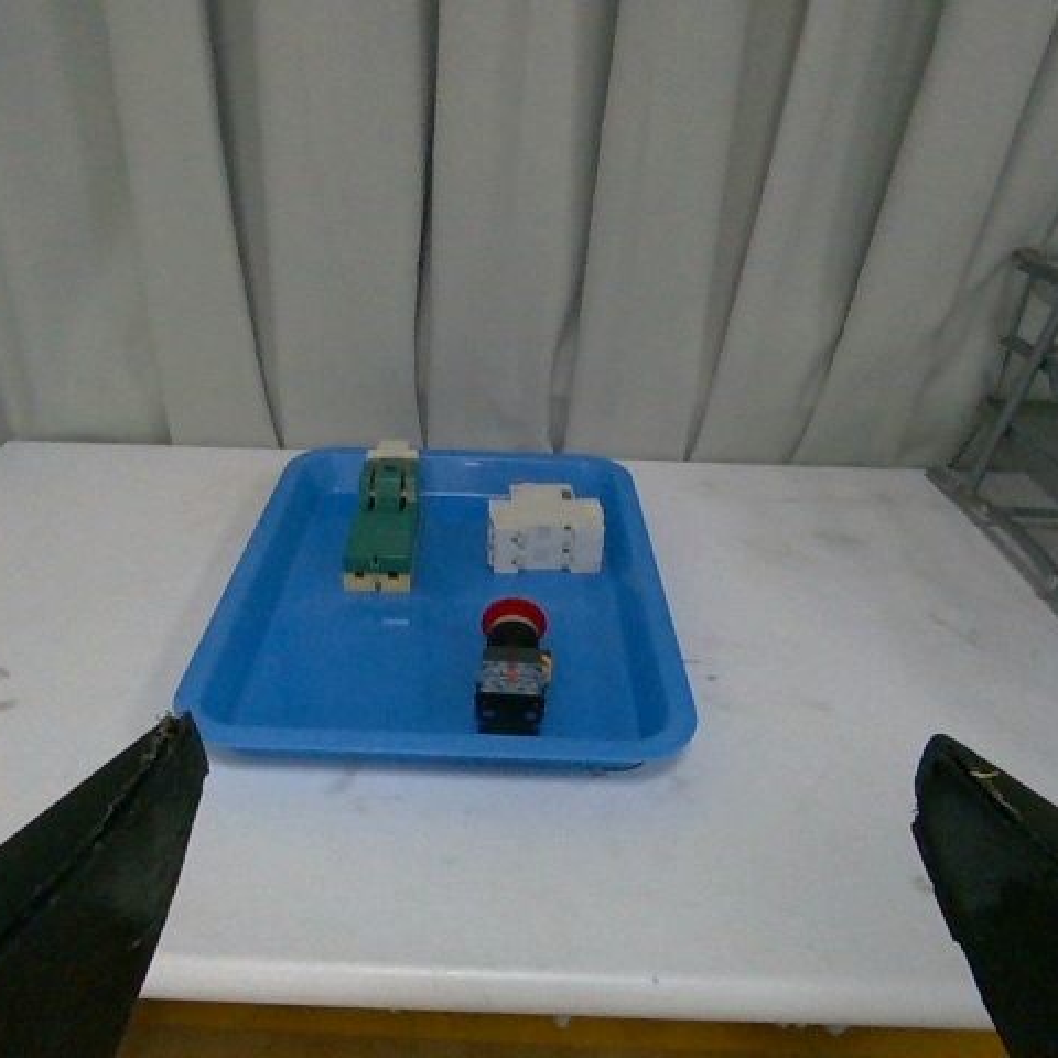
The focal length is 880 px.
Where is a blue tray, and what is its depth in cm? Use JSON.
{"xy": [305, 666], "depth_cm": 51.6}
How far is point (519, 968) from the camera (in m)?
0.36
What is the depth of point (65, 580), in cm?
59.2
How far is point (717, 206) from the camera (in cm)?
62.3
